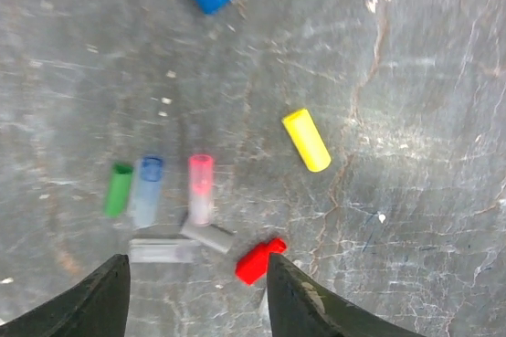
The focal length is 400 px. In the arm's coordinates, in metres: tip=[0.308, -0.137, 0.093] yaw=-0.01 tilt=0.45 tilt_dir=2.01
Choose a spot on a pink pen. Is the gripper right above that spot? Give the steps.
Pink pen: pixel (200, 161)
Spot straight below the gripper: (228, 179)
Gap right in the picture ≈ -0.015 m
Gap up in the picture ≈ 0.010 m
Picture right, in the arm's axes = (cos(yaw), sin(yaw)) = (cos(-0.01), sin(-0.01)) = (1.000, -0.010)
Picture up, in the arm's axes = (-sin(yaw), cos(yaw)) = (0.010, 1.000)
Move = gap right · picture right + gap up · picture up = -0.015 · (1.000, -0.010) + 0.010 · (0.010, 1.000) = (-0.015, 0.010) m
New position = tip + move = (0.308, -0.137) + (-0.015, 0.010) = (0.293, -0.127) m
Distance to move = √((-0.015)² + 0.010²) = 0.018 m
Lined up (within 0.02 m)? 0.018 < 0.02, so yes
